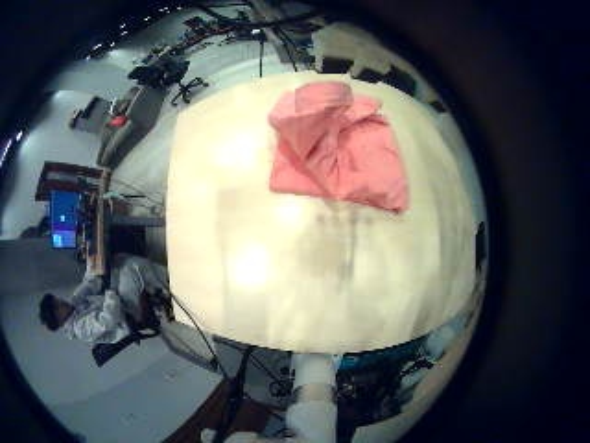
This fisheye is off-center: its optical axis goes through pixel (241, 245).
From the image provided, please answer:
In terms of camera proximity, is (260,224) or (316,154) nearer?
(316,154)

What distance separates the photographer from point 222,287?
318mm

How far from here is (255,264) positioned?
28.3cm

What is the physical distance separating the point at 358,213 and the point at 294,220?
0.12 metres

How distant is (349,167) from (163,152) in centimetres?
221.2

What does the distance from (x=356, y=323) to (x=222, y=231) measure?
0.35 m

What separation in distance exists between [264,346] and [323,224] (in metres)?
0.30

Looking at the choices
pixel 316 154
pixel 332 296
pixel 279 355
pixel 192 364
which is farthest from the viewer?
pixel 192 364

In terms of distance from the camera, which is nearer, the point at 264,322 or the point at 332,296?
the point at 332,296

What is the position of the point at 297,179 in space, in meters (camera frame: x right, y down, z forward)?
(0.103, -0.119, 0.225)

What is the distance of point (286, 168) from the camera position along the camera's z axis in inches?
9.09

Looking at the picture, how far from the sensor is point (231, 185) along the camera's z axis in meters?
0.30

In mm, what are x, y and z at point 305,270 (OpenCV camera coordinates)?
(121, 47, 244)

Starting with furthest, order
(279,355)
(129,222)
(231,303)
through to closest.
(129,222), (279,355), (231,303)

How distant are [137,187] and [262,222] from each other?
249.6 cm

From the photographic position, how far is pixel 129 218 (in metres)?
0.88

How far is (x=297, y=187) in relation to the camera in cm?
22.6

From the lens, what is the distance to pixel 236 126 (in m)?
0.28

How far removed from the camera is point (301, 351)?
0.881 ft

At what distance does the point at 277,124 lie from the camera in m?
0.15

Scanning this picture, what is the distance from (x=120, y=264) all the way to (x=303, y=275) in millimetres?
1400

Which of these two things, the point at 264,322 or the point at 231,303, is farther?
the point at 231,303

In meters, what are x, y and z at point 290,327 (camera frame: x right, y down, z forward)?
(0.105, 0.174, 0.257)
